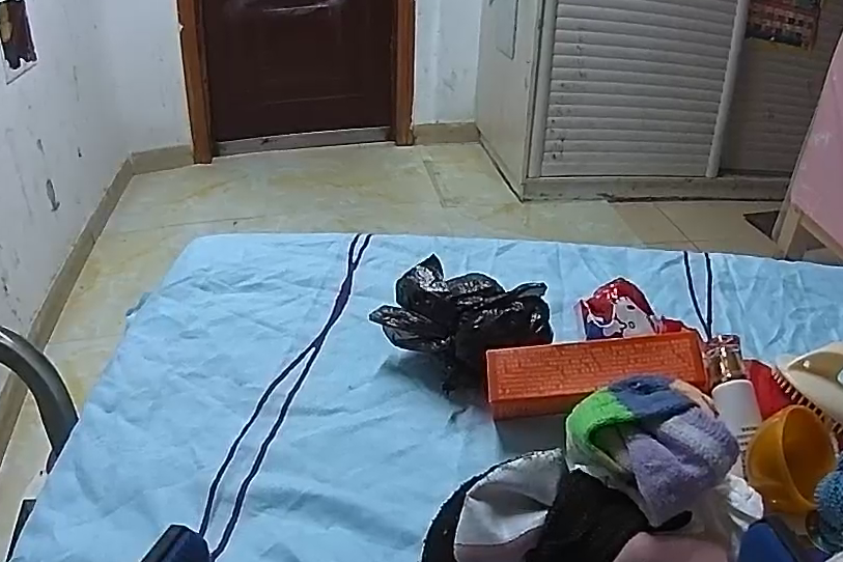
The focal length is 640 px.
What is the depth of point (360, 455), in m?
0.25
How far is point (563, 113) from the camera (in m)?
1.96
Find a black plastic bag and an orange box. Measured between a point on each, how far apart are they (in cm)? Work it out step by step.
Black plastic bag: at (440, 316), depth ≈ 28.2 cm
Orange box: at (531, 382), depth ≈ 25.7 cm
Offset across the image ≈ 4.7 cm
Depth offset = 28.2 - 25.7 = 2.5 cm
Distance = √(offset across the image² + depth offset²) = √(4.7² + 2.5²) = 5.3 cm
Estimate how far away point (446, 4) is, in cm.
219.6
